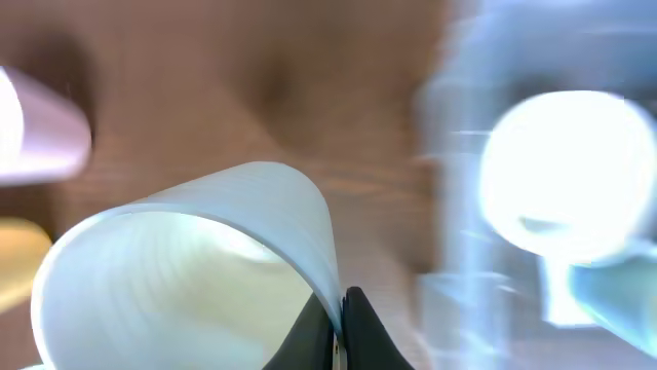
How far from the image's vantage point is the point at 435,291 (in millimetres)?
302

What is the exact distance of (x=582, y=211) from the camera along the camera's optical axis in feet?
0.858

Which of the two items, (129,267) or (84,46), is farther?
(84,46)

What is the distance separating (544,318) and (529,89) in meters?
0.214

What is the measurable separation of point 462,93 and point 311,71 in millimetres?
142

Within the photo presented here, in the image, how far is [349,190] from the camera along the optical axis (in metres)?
0.302

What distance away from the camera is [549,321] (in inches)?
12.07

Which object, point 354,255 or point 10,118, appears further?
point 354,255

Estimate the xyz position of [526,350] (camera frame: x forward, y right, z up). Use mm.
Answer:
(304, 181, -152)

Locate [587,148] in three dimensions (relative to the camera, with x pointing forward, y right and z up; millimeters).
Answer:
(261, 203, 29)

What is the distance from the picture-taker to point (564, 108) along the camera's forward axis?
0.252 meters

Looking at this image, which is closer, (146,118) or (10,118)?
(10,118)

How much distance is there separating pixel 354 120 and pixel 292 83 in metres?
0.066

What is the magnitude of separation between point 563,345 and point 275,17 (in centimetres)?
40.4

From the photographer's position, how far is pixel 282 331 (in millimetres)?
141

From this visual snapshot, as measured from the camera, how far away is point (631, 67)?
32.2 cm

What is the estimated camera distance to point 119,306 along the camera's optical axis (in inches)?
4.22

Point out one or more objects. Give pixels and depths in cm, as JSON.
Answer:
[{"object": "container", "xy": [463, 154], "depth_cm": 30.9}, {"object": "pale blue cup", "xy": [176, 268], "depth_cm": 13.6}]
